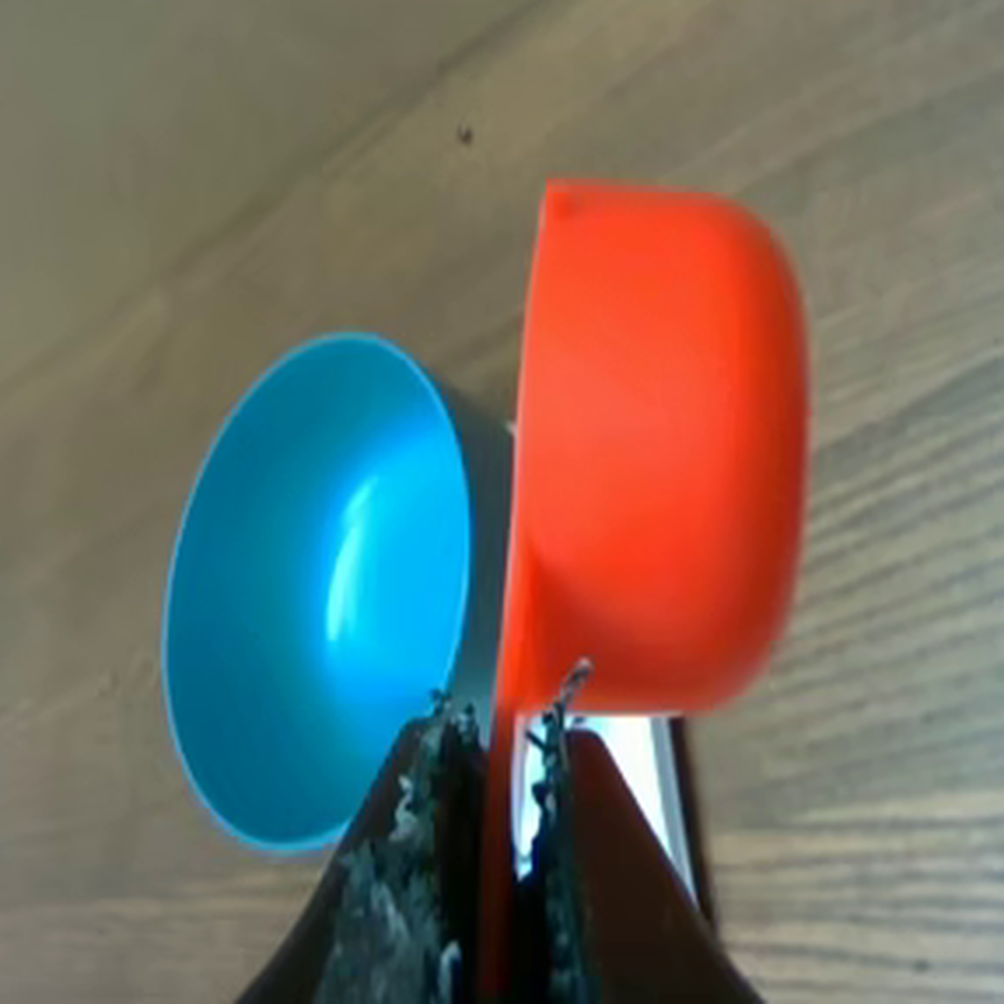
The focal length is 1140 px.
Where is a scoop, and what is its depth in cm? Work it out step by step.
Location: (666, 379)
Opposite edges: (507, 581), (789, 604)
Size in the image = sqrt((789 - 507)^2 + (604 - 581)^2) = 283 px
Actual size: about 2.7 cm
Depth = focal length * actual size / size in the image = 1140 * 2.7 / 283 = 10.9 cm
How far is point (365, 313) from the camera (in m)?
0.567
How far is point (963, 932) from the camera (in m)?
0.302
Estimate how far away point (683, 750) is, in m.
0.374
